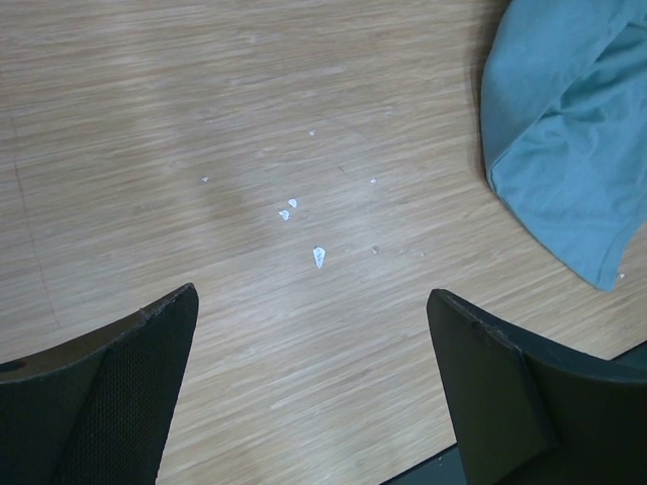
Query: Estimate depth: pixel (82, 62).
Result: about 22.9 cm
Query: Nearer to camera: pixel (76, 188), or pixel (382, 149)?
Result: pixel (76, 188)
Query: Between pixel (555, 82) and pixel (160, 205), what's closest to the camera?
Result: pixel (160, 205)
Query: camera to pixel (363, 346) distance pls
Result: about 32.6 cm
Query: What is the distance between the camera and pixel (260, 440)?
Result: about 30.7 cm
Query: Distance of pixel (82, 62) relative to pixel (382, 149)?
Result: about 20.3 cm
